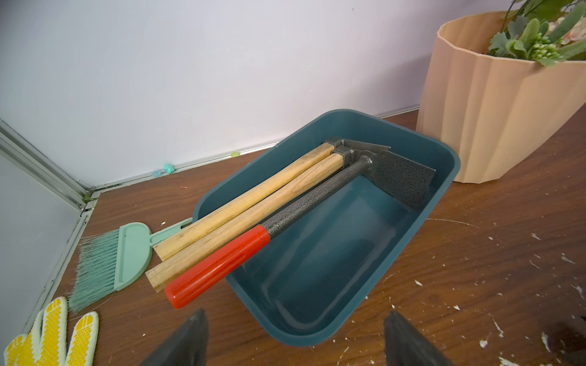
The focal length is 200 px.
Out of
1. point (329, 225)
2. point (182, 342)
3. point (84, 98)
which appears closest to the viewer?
point (182, 342)

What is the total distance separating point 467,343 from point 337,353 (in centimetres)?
14.2

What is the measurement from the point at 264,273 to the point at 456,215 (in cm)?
30.6

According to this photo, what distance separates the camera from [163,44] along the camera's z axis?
344mm

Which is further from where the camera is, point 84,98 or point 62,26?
point 84,98

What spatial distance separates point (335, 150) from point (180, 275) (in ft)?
1.01

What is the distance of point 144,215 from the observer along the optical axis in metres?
0.41

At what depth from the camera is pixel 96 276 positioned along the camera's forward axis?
12.85 inches

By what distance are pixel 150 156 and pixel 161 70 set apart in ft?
0.62

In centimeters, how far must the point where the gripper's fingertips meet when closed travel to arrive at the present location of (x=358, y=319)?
19.1

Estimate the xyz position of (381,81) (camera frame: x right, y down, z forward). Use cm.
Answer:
(20.7, -25.8, 48.2)

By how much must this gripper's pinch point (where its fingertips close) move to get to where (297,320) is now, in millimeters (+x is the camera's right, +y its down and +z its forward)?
(5, 88, 157)

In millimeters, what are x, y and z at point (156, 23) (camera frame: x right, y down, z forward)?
(-216, -259, 325)

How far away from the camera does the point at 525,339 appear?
220 mm

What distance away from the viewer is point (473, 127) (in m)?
0.27

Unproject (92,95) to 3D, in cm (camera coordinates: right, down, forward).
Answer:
(-35.9, -17.4, 36.8)

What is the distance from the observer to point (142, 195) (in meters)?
0.44

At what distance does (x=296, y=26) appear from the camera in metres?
0.37

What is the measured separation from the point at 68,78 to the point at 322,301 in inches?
20.57

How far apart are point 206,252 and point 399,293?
0.24 m

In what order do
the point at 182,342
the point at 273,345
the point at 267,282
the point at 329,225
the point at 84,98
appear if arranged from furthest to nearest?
1. the point at 84,98
2. the point at 329,225
3. the point at 267,282
4. the point at 273,345
5. the point at 182,342

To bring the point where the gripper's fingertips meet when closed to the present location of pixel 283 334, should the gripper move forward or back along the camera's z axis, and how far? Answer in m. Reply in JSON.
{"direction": "forward", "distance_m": 0.078}

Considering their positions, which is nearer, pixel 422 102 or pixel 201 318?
pixel 201 318

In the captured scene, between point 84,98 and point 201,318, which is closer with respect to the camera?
point 201,318

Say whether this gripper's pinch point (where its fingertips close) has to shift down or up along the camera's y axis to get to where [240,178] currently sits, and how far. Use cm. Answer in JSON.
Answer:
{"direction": "up", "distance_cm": 8.2}

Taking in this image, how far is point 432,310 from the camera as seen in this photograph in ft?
0.80

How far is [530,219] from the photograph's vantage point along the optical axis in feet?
1.00
